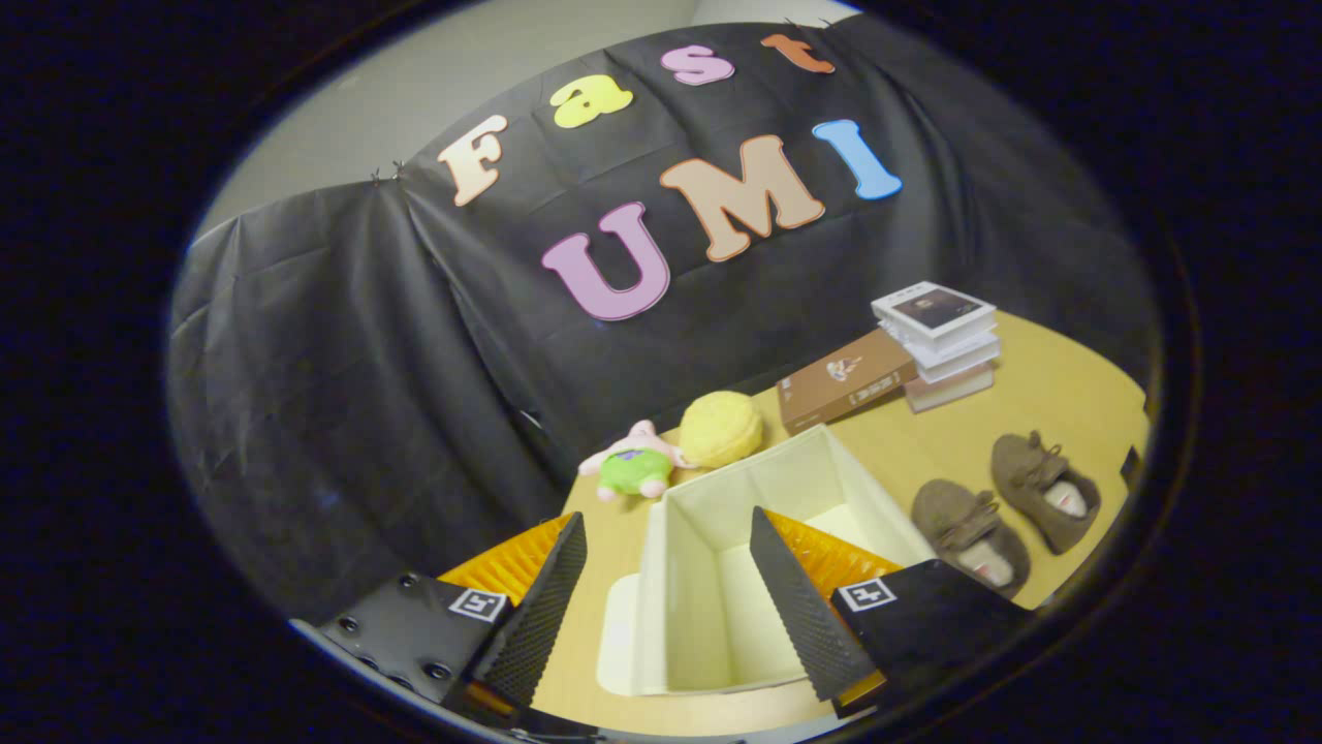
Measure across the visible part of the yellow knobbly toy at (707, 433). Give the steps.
True size ≈ 15.8 cm
Opposite edges: (679, 446), (758, 411)
Size in the image = sqrt((758 - 679)^2 + (446 - 411)^2) = 86 px
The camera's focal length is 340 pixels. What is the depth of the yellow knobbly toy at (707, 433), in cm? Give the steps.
Depth = focal length * true size / size in the image = 340 * 15.8 / 86 = 62.5 cm
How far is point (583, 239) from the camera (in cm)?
77.8
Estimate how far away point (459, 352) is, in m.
0.820
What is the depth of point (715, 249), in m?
0.783
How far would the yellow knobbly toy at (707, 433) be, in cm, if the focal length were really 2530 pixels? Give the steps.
Depth = focal length * true size / size in the image = 2530 * 15.8 / 86 = 464.8 cm
